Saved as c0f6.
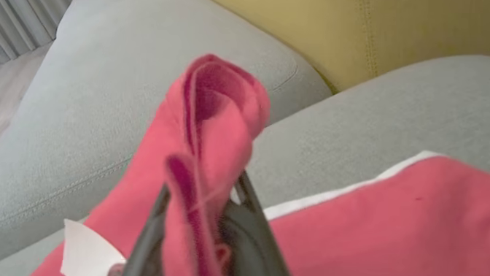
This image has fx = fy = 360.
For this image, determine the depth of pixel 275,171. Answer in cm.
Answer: approximately 29.0 cm
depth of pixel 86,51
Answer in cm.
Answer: approximately 80.5 cm
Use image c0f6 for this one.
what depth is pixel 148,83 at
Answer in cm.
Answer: approximately 54.0 cm
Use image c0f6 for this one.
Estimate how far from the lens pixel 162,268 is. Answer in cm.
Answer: approximately 6.7 cm
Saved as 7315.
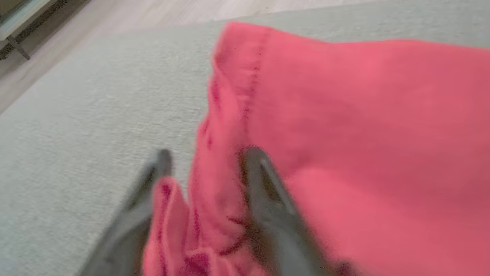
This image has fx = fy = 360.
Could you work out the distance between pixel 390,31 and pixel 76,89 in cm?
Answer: approximately 28.2 cm
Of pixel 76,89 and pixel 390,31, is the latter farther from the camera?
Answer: no
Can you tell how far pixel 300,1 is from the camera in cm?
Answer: approximately 102.3 cm
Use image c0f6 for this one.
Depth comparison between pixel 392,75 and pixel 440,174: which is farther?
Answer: pixel 392,75
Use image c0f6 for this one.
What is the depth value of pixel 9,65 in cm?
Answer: approximately 289.2 cm
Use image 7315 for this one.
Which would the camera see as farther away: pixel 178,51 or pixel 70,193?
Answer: pixel 178,51
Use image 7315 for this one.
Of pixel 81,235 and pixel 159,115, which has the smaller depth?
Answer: pixel 81,235
